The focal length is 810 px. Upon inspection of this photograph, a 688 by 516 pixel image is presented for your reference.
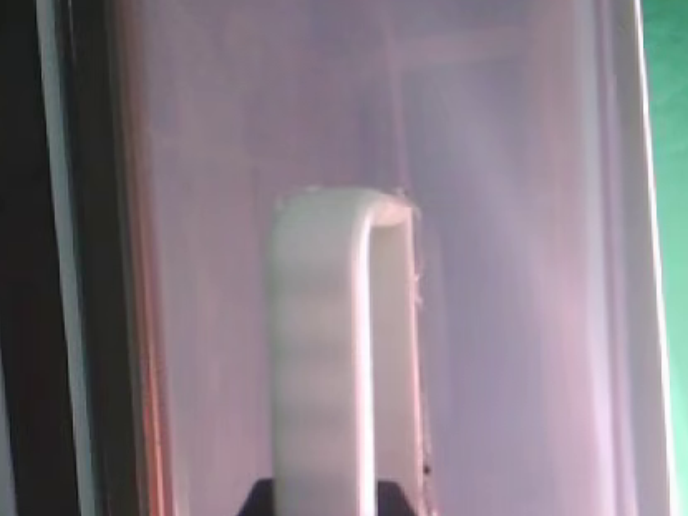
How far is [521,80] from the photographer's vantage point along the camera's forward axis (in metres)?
0.285

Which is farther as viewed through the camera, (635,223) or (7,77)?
(7,77)

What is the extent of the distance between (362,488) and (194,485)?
0.210m

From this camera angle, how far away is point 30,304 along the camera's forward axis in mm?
297

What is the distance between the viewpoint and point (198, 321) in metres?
0.288

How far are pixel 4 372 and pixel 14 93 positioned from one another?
0.103 meters

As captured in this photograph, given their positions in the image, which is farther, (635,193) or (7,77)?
(7,77)

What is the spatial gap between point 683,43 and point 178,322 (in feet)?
1.162

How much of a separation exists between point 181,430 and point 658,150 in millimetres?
338

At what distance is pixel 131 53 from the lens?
11.57 inches

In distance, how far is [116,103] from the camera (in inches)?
11.53

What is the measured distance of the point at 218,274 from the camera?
0.288m

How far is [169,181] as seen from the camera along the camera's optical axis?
11.45 inches

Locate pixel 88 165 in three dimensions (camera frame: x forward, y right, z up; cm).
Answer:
(29.3, -9.2, 3.3)

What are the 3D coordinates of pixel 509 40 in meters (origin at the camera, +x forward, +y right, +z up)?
(0.286, 0.057, 0.075)

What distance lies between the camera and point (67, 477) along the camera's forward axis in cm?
29.3

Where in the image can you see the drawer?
[509, 165]
